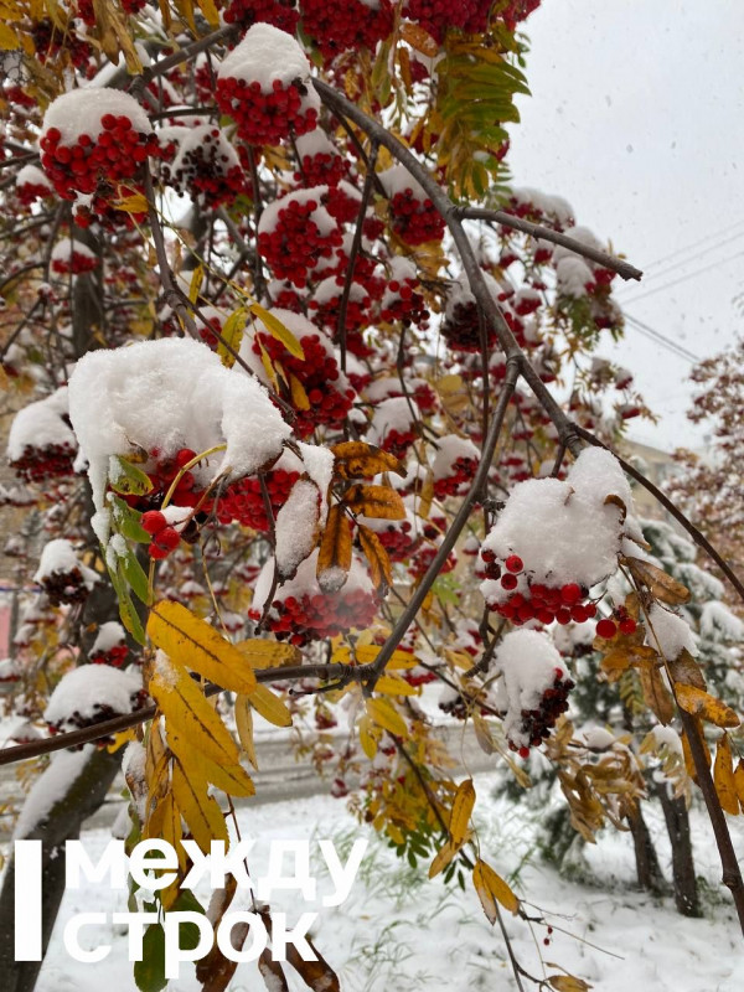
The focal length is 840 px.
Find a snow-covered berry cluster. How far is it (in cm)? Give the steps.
Location: (557, 542)
Opposite edges: (504, 615), (616, 461)
Size in the image = √((616 - 504)² + (615 - 461)²) = 190 px
True size ≈ 10.2 cm
Distance = focal length · true size / size in the image = 840 · 10.2 / 190 = 45.1 cm
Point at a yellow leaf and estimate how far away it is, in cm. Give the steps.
Location: (191, 713)
Opposite edges: (156, 662), (231, 764)
Size in the image = √((231 - 156)² + (764 - 662)²) = 127 px
True size ≈ 5.1 cm
Distance = focal length · true size / size in the image = 840 · 5.1 / 127 = 33.7 cm
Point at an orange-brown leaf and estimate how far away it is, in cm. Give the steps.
Location: (334, 551)
Opposite edges: (330, 592), (339, 504)
Size in the image = √((339 - 330)² + (592 - 504)²) = 88 px
True size ≈ 4.8 cm
Distance = focal length · true size / size in the image = 840 · 4.8 / 88 = 45.8 cm
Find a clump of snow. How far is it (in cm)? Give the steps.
Location: (171, 408)
Opposite edges: (70, 396), (290, 428)
Size in the image = √((290 - 70)² + (428 - 396)²) = 222 px
True size ≈ 11.2 cm
Distance = focal length · true size / size in the image = 840 · 11.2 / 222 = 42.4 cm
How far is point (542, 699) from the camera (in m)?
0.61
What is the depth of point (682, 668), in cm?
43.5
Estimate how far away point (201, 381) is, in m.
0.43
